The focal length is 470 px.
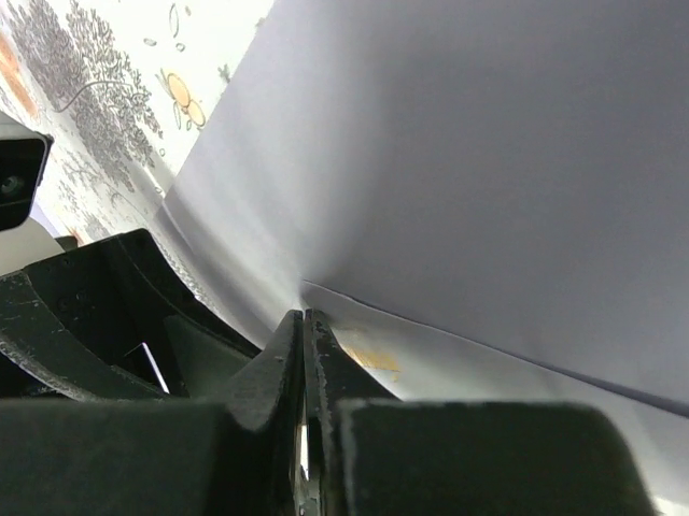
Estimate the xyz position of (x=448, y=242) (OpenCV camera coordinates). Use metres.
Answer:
(0.020, -0.003, 0.091)

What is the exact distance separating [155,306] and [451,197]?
150 mm

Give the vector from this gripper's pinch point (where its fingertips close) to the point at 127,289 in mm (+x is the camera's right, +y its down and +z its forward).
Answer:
(-81, -6, 45)

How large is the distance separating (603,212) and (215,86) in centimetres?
8.9

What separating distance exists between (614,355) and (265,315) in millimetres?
133

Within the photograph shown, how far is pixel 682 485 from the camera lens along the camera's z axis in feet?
0.287

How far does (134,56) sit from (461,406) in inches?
5.53

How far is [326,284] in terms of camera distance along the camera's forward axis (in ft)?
0.441

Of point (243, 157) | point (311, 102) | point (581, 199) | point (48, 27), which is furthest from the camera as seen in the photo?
point (48, 27)

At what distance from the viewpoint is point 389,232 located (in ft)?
0.331

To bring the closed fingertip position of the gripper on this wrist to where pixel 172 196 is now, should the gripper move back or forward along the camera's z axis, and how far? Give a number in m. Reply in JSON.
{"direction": "forward", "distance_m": 0.033}

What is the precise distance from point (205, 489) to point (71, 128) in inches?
10.04

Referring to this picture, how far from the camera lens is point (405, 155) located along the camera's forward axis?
0.085m

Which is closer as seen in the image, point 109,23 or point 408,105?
point 408,105

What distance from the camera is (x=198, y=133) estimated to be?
0.133 metres

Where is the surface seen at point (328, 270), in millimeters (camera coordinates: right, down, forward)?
(-5, 3, 129)

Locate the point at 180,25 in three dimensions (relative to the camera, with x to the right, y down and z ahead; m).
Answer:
(-0.039, -0.055, 0.107)

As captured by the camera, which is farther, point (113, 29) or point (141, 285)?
point (141, 285)

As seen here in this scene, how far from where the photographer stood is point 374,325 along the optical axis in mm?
130

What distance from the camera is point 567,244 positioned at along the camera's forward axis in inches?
2.89

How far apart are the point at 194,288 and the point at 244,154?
14.0 centimetres

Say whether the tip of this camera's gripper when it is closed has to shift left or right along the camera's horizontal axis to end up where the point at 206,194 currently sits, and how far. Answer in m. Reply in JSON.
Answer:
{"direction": "left", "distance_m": 0.035}

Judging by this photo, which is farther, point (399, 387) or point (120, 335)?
point (120, 335)

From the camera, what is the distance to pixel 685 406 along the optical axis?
0.077 meters

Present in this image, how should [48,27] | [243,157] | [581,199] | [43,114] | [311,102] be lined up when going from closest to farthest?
[581,199] → [311,102] → [243,157] → [48,27] → [43,114]

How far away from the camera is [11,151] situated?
15.6 cm

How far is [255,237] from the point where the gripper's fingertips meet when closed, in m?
0.031
